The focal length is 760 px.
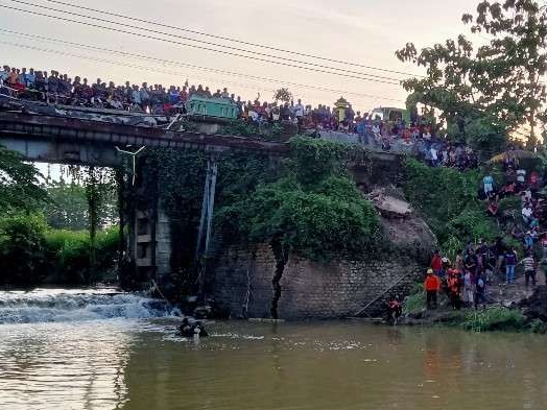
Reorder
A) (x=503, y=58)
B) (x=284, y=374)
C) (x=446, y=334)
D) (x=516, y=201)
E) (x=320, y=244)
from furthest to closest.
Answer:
(x=503, y=58), (x=516, y=201), (x=320, y=244), (x=446, y=334), (x=284, y=374)

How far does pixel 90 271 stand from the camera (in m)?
37.5

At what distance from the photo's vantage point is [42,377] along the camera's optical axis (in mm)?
12222

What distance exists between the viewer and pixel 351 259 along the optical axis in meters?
24.9

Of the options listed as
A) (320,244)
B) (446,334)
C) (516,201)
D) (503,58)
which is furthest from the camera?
(503,58)

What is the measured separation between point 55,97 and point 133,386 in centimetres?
1727

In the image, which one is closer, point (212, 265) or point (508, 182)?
point (212, 265)

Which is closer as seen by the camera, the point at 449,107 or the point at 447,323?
the point at 447,323

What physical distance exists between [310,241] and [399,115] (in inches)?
637

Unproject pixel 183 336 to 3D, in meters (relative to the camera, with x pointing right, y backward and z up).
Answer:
(-2.21, -18.53, -3.21)

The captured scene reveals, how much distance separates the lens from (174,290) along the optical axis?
88.7 ft

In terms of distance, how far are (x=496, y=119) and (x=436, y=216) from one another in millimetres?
8041

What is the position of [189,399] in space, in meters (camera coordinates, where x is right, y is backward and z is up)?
(-1.18, -10.68, -2.73)

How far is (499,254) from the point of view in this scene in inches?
1018

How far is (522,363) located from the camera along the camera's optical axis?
47.4ft

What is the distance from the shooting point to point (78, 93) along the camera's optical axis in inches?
1084

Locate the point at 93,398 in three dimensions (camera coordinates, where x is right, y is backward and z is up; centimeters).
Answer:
(-253, -1060, -271)

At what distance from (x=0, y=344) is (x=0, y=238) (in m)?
20.7

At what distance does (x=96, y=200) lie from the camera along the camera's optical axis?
3406cm

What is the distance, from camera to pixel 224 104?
2929 cm

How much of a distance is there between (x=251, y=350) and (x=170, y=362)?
2580 millimetres

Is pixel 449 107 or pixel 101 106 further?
pixel 449 107

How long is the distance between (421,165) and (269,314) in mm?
10358
